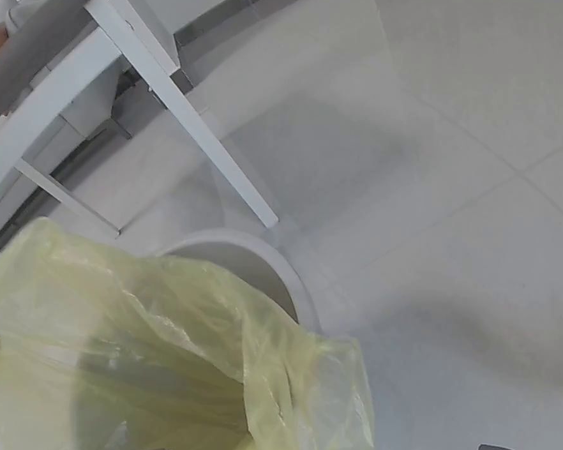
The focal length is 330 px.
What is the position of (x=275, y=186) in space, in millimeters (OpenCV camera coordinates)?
(-12, -75, 652)

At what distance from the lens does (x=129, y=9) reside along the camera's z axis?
3.240ft

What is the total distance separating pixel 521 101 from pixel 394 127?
241 millimetres

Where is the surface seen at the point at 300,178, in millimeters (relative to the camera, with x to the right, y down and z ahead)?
(35, -89, 632)

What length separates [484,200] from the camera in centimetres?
42.4

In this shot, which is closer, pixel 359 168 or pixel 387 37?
pixel 359 168

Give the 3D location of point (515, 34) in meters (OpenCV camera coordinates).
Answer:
(0.526, -0.476, 0.627)

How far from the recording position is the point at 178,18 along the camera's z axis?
5.397ft

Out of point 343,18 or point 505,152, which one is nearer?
point 505,152

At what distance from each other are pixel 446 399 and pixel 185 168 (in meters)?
0.81

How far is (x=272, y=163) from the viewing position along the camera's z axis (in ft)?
2.30

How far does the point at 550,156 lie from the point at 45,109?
67.8 cm

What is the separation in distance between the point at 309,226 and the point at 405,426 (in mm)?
340

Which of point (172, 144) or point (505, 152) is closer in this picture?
point (505, 152)

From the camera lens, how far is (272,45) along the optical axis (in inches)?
45.43

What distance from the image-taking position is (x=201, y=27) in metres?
1.72

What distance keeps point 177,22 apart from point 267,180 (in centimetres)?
150.1

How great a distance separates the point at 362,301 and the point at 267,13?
1.54 meters

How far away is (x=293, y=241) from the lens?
54.5 centimetres

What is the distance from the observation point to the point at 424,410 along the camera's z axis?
0.31m

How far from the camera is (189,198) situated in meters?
0.79

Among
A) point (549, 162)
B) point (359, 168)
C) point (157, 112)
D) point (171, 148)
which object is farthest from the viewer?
point (157, 112)

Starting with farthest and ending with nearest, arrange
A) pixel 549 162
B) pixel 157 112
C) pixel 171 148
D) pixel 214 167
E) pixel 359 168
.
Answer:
pixel 157 112
pixel 171 148
pixel 214 167
pixel 359 168
pixel 549 162
